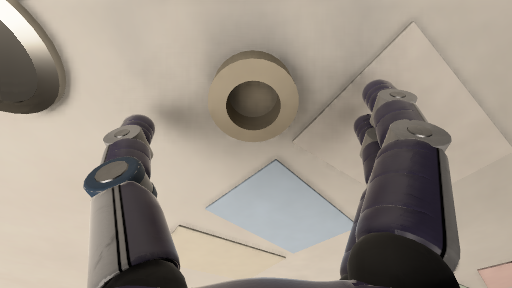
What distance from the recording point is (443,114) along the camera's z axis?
6.15 inches

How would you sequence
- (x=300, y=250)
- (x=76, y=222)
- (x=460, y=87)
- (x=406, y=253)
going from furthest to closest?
(x=300, y=250), (x=76, y=222), (x=460, y=87), (x=406, y=253)

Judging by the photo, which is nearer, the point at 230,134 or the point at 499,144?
the point at 230,134

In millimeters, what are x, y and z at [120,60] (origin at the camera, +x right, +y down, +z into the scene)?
(-90, -55, 129)

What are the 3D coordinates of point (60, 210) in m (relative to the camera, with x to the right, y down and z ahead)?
(-0.229, 0.078, 0.229)

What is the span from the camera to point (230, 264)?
0.33 metres

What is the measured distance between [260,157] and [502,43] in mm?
184

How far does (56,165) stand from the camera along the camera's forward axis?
7.29 inches

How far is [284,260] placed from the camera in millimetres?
326

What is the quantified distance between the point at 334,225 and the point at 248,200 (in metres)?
0.12

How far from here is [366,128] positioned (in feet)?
0.39

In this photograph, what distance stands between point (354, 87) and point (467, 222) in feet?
0.94

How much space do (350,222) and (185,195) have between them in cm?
20.8

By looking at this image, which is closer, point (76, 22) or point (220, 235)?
point (76, 22)

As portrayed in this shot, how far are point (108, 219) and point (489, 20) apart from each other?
0.724ft

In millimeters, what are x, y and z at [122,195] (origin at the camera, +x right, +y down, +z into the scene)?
(-46, 18, 67)

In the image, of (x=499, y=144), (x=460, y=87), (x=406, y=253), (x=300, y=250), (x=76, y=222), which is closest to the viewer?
(x=406, y=253)

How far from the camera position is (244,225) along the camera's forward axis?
25.1 cm

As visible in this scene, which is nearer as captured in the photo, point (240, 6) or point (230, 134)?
point (240, 6)

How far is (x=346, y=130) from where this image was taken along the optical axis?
164 millimetres

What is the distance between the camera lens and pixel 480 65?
13.6 centimetres

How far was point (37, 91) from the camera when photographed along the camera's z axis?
13.2cm

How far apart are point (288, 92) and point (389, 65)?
73 millimetres
